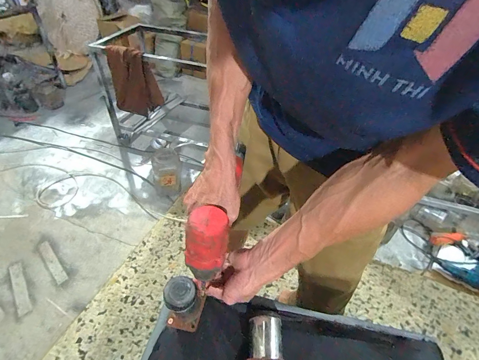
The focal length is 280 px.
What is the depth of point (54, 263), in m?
1.22
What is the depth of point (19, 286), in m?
1.13
